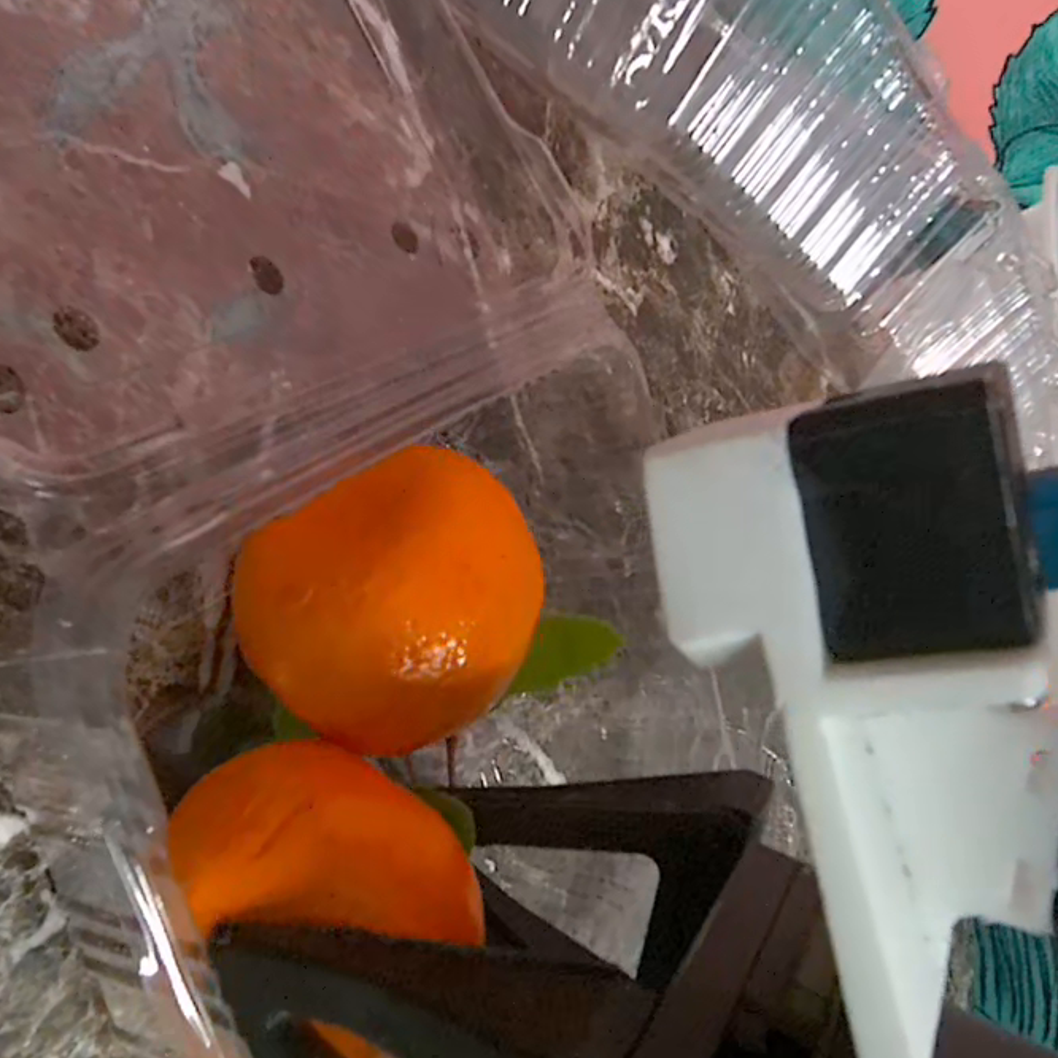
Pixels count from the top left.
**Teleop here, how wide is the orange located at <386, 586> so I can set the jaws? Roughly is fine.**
54 mm

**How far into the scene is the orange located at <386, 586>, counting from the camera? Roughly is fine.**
184 mm

